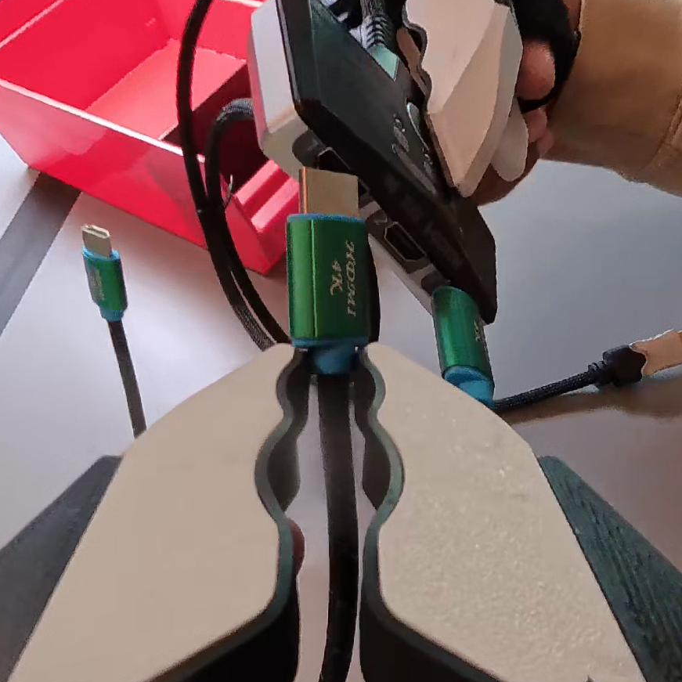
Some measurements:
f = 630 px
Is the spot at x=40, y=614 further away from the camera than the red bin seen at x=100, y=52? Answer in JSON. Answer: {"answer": false}
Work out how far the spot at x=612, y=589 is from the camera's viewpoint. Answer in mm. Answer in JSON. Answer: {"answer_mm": 73}
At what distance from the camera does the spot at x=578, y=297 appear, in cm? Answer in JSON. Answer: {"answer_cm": 38}
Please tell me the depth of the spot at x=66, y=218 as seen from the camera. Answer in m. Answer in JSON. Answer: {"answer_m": 0.49}
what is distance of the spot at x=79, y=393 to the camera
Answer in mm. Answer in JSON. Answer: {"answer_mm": 392}
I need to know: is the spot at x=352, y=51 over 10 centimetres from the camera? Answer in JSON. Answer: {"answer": true}
